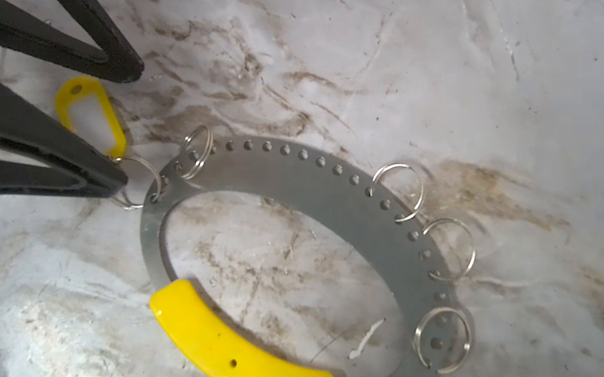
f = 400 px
How much distance separates the camera from the surface at [362, 97] in meters? Just the number.
Answer:
0.181
Checking: how far is the surface at [319, 347] from my camera right now in meters? Just the number.
Answer:
0.153
how far away is the surface at [181, 276] from the camera in this shot
Use meters. Just the number.
Answer:
0.164
How far off is the surface at [479, 291] from the surface at [91, 152] in meters? Just the number.
Answer:
0.153
How much distance separates the camera from the surface at [91, 152] in meters? Just the number.
Answer:
0.141
Looking at this photo, what's the depth of the surface at [348, 293] in meters? Just the number.
Answer:
0.157
